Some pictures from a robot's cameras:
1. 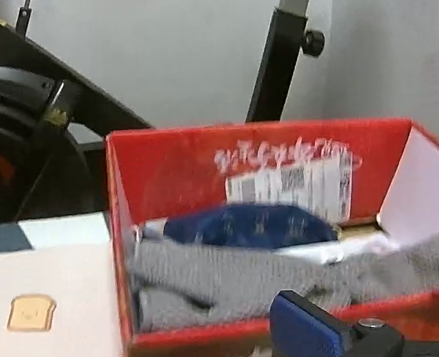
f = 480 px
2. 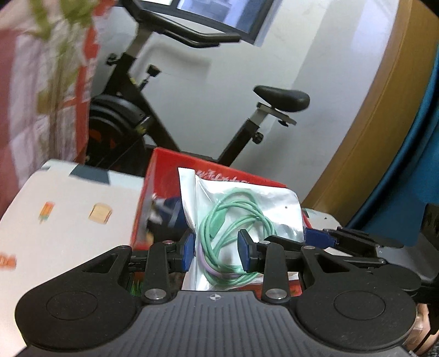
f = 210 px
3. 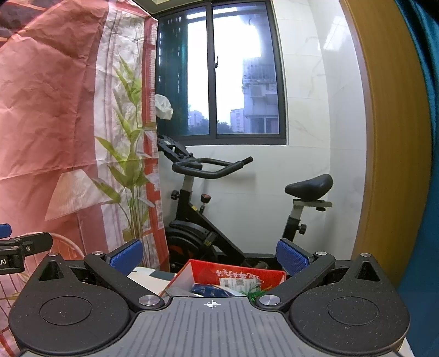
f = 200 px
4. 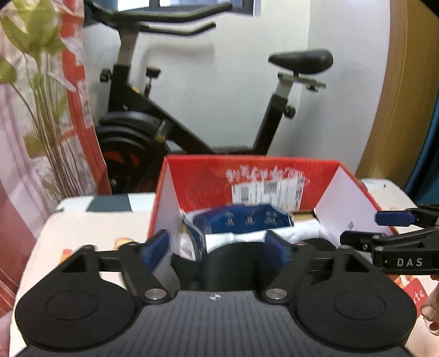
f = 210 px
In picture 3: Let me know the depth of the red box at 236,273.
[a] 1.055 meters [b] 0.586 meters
[b]
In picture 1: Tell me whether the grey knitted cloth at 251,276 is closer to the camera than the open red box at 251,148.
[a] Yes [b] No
[a]
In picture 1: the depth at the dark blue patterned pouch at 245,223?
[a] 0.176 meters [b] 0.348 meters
[b]
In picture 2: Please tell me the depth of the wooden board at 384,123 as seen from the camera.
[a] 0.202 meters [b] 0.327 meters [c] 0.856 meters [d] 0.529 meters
[d]
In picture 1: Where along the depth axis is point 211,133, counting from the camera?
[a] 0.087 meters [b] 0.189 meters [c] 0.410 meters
[c]
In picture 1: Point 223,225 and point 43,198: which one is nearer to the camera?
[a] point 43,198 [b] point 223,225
[b]
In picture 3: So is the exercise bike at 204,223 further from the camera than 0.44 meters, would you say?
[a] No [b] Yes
[b]
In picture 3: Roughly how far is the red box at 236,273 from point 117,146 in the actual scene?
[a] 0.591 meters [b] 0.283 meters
[a]
